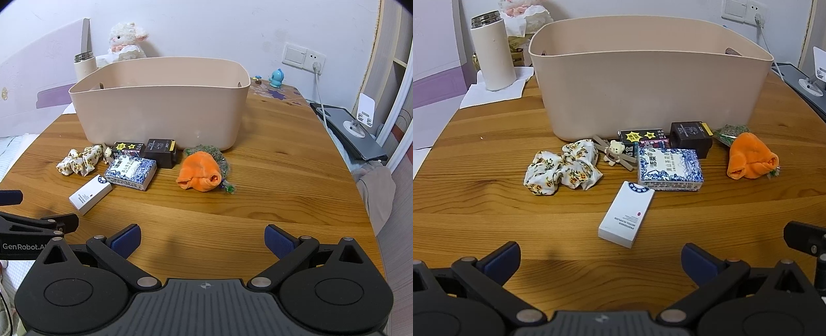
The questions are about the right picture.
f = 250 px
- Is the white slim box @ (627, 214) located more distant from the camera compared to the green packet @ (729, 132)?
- No.
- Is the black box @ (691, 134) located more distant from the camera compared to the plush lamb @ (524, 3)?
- No.
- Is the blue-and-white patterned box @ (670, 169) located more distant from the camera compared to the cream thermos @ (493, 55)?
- No.
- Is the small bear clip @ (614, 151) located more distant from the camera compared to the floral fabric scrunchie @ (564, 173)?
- Yes.
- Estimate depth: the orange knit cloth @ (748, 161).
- 10.0in.
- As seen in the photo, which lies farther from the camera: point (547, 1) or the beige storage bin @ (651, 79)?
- Point (547, 1).
